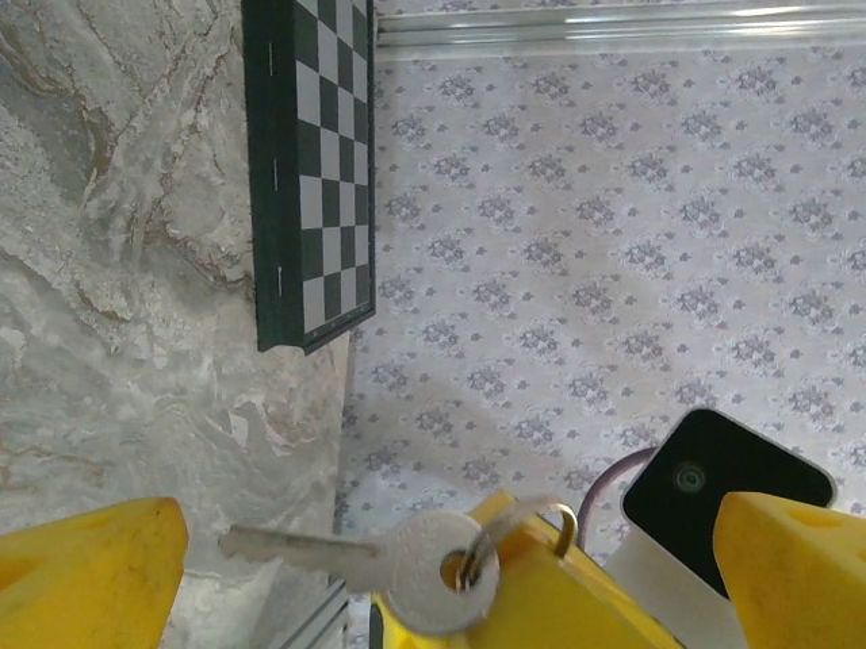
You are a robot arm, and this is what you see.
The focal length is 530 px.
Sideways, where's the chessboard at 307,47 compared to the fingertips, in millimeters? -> left by 95 millimeters
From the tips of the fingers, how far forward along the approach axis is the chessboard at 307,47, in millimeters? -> approximately 354 millimeters
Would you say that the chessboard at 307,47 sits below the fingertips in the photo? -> no
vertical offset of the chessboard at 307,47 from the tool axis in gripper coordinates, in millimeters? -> up by 83 millimeters
